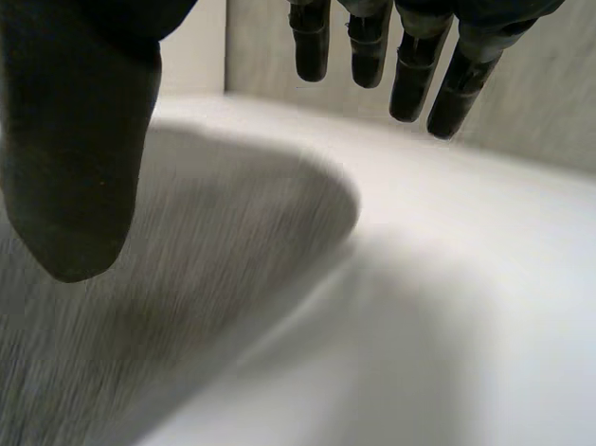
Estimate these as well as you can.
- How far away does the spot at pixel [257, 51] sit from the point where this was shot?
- 842 millimetres
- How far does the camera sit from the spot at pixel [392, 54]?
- 653 millimetres
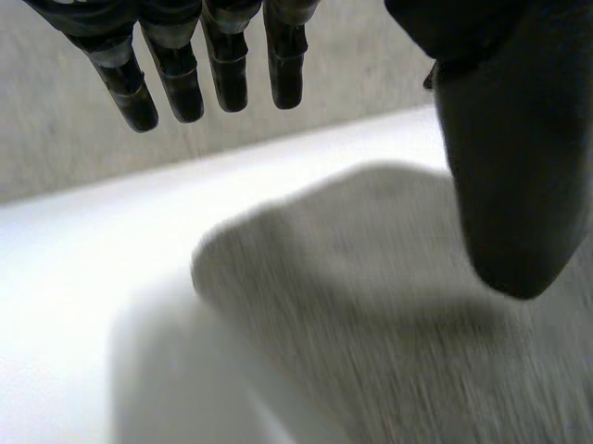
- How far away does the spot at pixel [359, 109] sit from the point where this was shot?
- 816 millimetres
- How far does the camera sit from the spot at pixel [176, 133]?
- 654 millimetres
